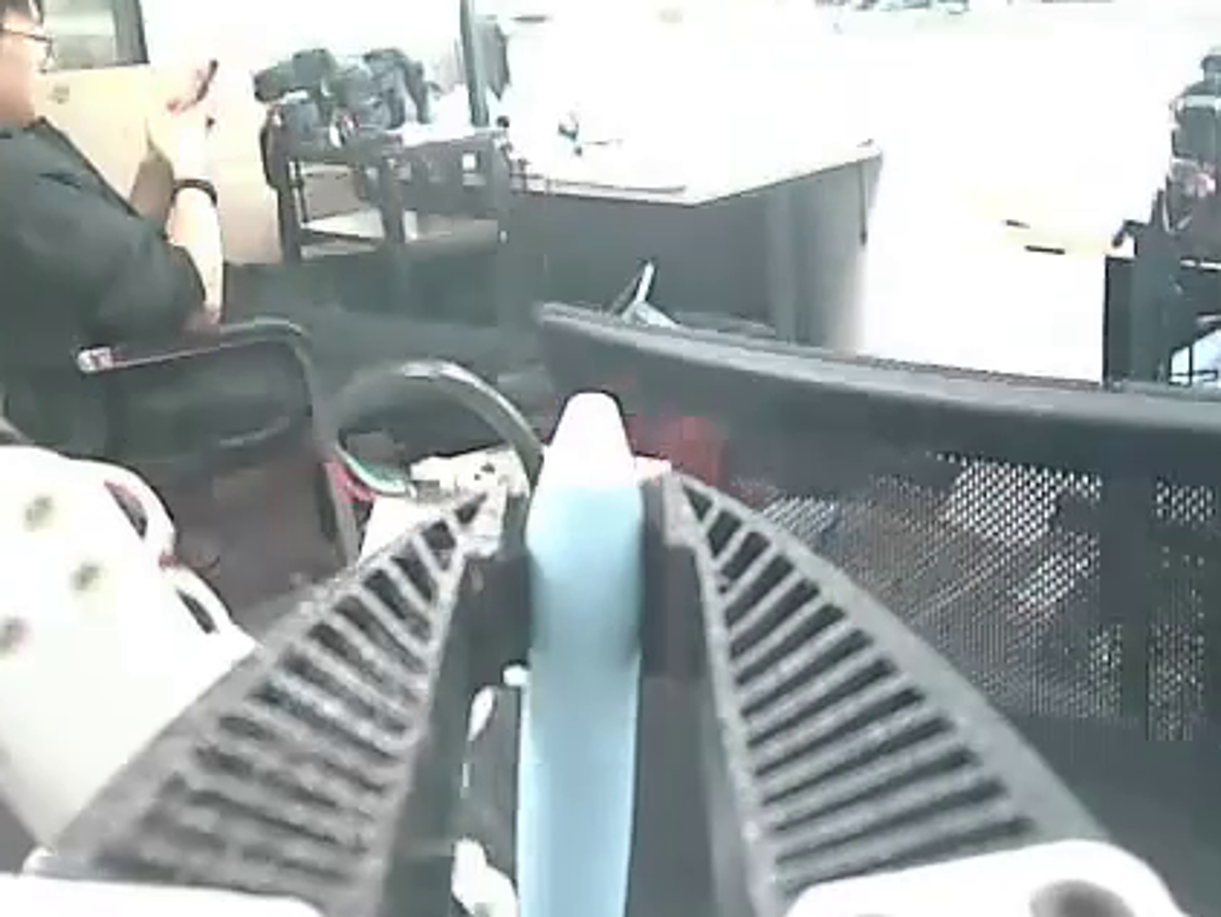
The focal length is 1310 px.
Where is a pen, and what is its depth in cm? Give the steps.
Position in the image: (585, 762)
Endpoints: (524, 694), (637, 698)
Size in pixels = √((637 - 524)² + (698 - 694)²) = 113 px
Actual size ≈ 1.1 cm
Depth = focal length · actual size / size in pixels = 1310 · 1.1 / 113 = 12.8 cm
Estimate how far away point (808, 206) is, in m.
2.996
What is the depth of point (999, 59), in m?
2.904
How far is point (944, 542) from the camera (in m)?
0.533
